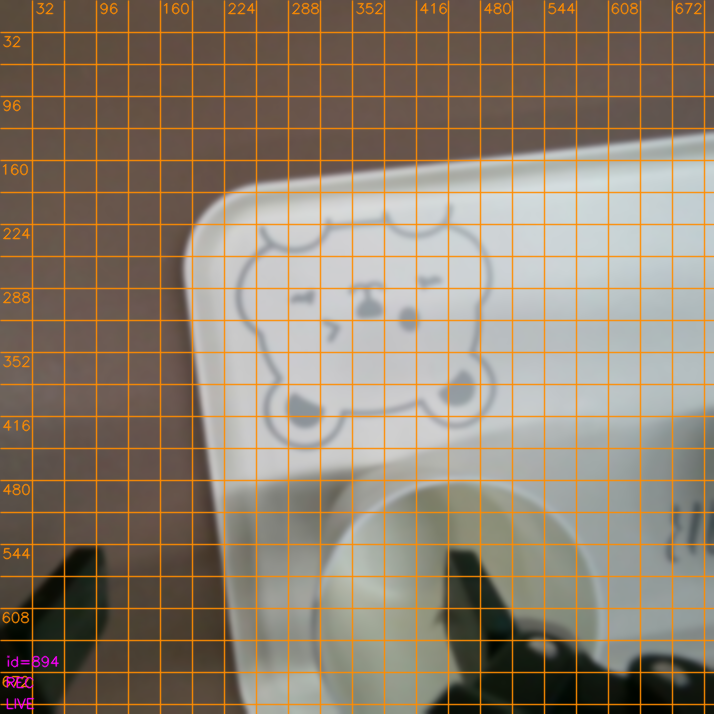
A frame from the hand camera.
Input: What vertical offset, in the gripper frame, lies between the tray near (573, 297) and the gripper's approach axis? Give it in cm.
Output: up by 8.2cm
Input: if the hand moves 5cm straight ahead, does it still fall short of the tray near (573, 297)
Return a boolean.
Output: true
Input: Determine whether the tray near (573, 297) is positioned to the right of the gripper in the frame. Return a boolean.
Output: true
